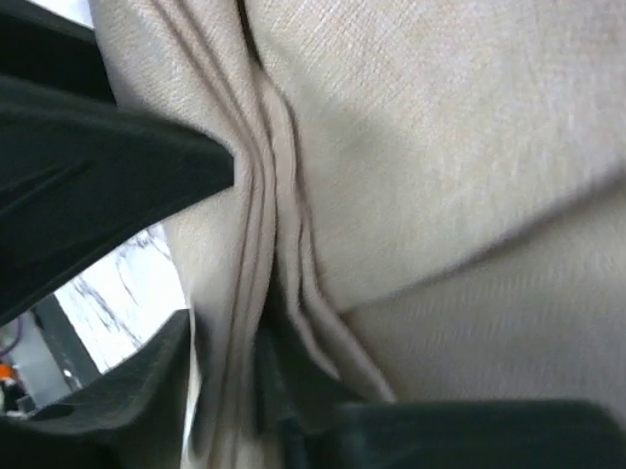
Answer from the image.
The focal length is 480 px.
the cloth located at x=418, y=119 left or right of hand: right
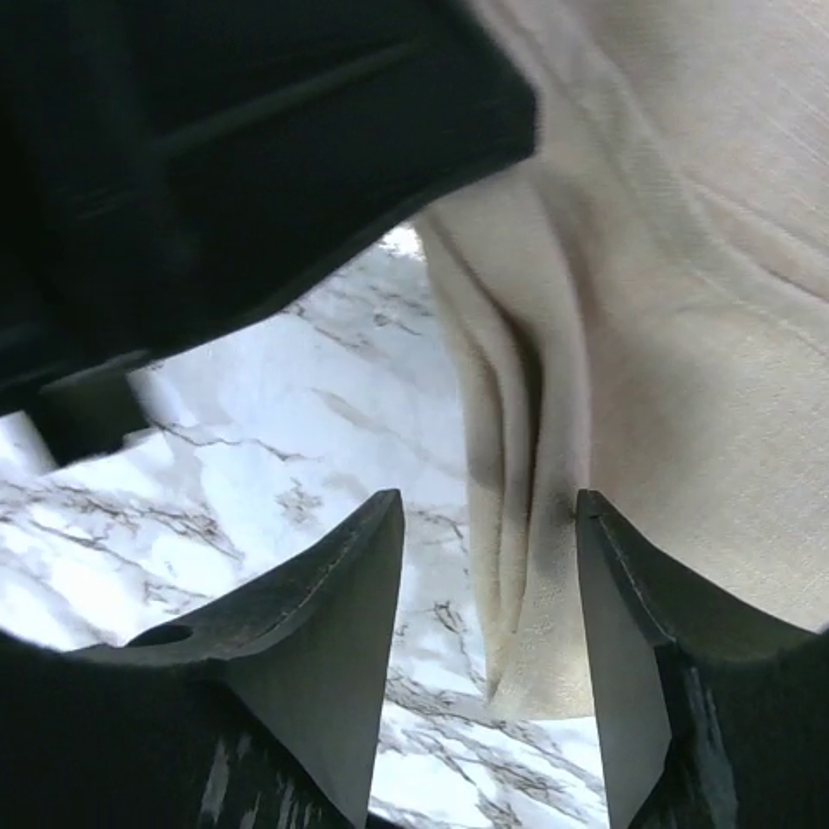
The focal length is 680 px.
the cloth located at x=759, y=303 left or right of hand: right
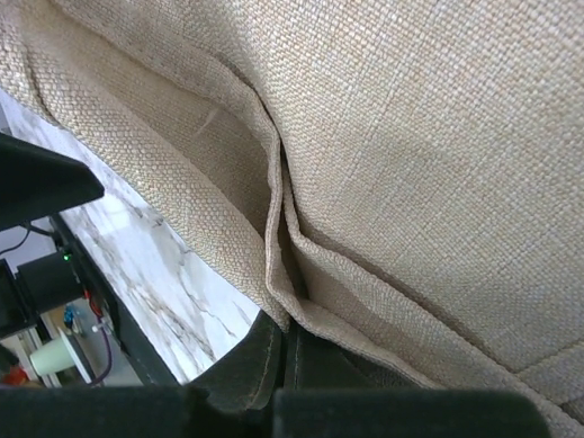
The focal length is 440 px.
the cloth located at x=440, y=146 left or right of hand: right
